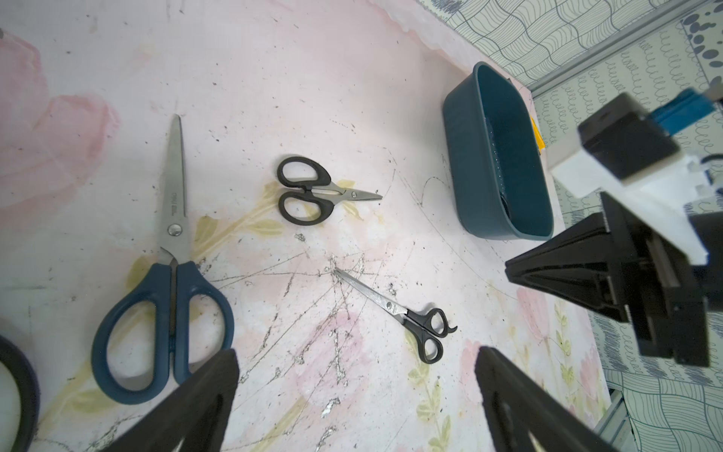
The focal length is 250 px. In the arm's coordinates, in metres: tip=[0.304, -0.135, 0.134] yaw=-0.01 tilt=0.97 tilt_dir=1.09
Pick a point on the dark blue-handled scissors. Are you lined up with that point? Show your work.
Dark blue-handled scissors: at (162, 289)
Spot straight below the gripper: (269, 342)
Offset right in the picture ≈ -0.070 m
Offset up in the picture ≈ 0.030 m
Picture right, in the arm's axes = (cos(yaw), sin(yaw)) = (cos(-0.01), sin(-0.01)) = (1.000, -0.010)
Picture up, in the arm's axes = (-sin(yaw), cos(yaw)) = (0.010, 1.000)
Move = offset right * picture right + offset up * picture up = -0.070 * (1.000, -0.010) + 0.030 * (0.010, 1.000) = (-0.070, 0.031) m
Goal = tip + move = (0.304, -0.135) + (-0.070, 0.031) = (0.234, -0.104) m
Length of the move = sqrt((-0.070)^2 + 0.031^2) = 0.077 m
Lined up (within 0.02 m)? 0.077 >= 0.02, so no
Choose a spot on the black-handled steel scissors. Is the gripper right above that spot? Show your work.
Black-handled steel scissors: at (418, 322)
Spot straight below the gripper: (269, 342)
Offset right in the picture ≈ 0.151 m
Offset up in the picture ≈ 0.012 m
Picture right, in the arm's axes = (cos(yaw), sin(yaw)) = (cos(-0.01), sin(-0.01)) = (1.000, -0.010)
Picture up, in the arm's axes = (-sin(yaw), cos(yaw)) = (0.010, 1.000)
Move = offset right * picture right + offset up * picture up = 0.151 * (1.000, -0.010) + 0.012 * (0.010, 1.000) = (0.151, 0.010) m
Goal = tip + move = (0.304, -0.135) + (0.151, 0.010) = (0.455, -0.125) m
Length of the move = sqrt(0.151^2 + 0.010^2) = 0.151 m
Lined up (within 0.02 m)? 0.151 >= 0.02, so no
